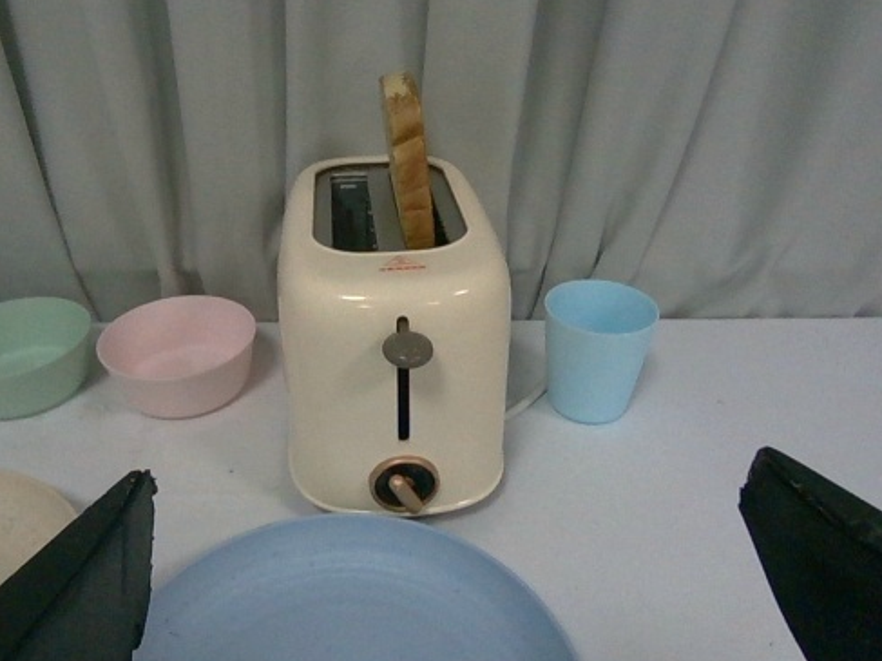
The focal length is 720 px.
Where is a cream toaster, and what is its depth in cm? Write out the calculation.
Position in the image: (393, 332)
Opposite edges: (281, 335), (508, 335)
Span in pixels = 508 - 281 = 227 px
True span ≈ 12.0 cm
Depth = focal length · true span / span in pixels = 720 · 12.0 / 227 = 38.1 cm
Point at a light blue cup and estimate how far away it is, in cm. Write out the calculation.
Position in the image: (591, 377)
Opposite edges: (602, 281), (602, 422)
Span in pixels = 422 - 281 = 141 px
True span ≈ 10.0 cm
Depth = focal length · true span / span in pixels = 720 · 10.0 / 141 = 51.1 cm
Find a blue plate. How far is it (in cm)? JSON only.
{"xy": [321, 625], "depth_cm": 36.6}
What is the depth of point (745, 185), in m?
0.542
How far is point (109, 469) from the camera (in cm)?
48.3
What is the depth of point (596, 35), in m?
0.487
